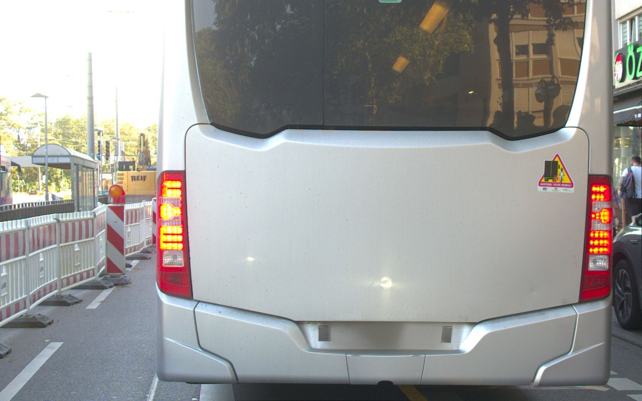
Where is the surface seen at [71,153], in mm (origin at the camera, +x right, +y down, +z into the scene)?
(-9921, -1698, 45979)

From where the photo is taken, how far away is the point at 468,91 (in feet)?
19.8

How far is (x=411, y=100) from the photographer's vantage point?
240 inches

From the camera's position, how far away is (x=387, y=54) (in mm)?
6089

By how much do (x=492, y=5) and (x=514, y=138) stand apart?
2.33ft

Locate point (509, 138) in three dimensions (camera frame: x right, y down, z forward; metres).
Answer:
(1.01, -0.31, 6.10)

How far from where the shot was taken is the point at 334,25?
19.9 feet

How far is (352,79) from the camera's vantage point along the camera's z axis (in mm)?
6095

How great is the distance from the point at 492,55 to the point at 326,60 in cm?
88

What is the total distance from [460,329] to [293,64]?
5.43ft

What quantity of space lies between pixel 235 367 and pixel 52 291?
304 inches

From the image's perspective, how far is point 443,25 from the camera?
607 centimetres

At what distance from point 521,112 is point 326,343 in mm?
1606

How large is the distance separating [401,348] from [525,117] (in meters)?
1.38

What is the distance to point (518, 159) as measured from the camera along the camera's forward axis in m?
6.06

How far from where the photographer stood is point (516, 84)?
6.10m

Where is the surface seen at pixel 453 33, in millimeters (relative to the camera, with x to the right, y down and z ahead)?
(717, -861, 6082)

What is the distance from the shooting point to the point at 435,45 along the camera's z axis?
236 inches
